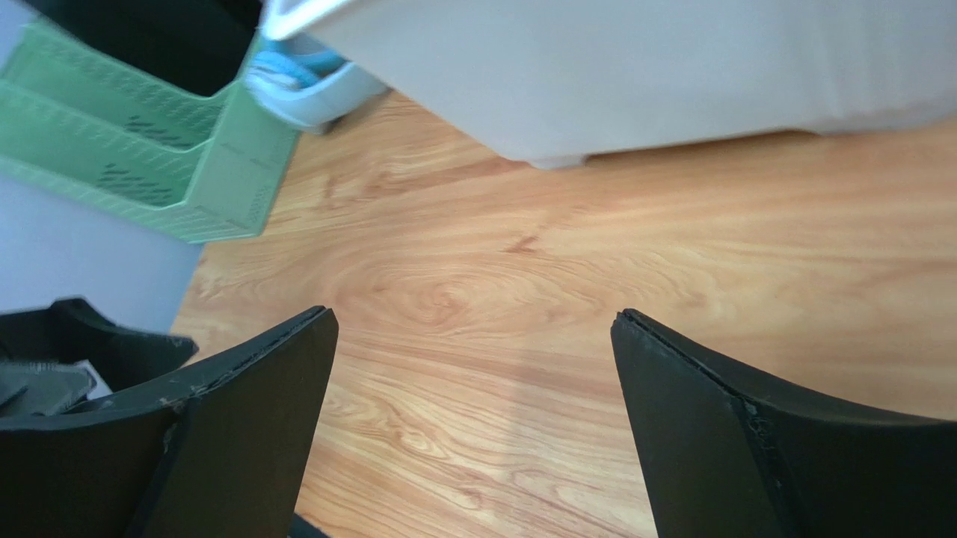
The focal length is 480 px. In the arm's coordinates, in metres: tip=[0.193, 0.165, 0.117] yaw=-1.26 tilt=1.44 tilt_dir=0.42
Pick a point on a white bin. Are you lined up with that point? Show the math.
White bin: pixel (570, 79)
Where the gripper would land, going straight down: (623, 394)
Gap right in the picture ~ 0.034 m (measured in the arm's xy plane; from this camera angle, the point appears left of the landing spot)
Gap up in the picture ~ 0.107 m
Picture right, in the arm's axes = (cos(yaw), sin(yaw)) = (cos(-1.26), sin(-1.26)) = (0.306, -0.952)
Picture up, in the arm's axes = (-sin(yaw), cos(yaw)) = (0.952, 0.306)
Move = gap right * picture right + gap up * picture up = 0.034 * (0.306, -0.952) + 0.107 * (0.952, 0.306) = (0.112, 0.000) m
Target = tip + move = (0.193, 0.165) + (0.112, 0.000) = (0.305, 0.165) m
Length of the move = sqrt(0.112**2 + 0.000**2) = 0.112 m
Lined up (within 0.02 m)? 0.112 >= 0.02, so no
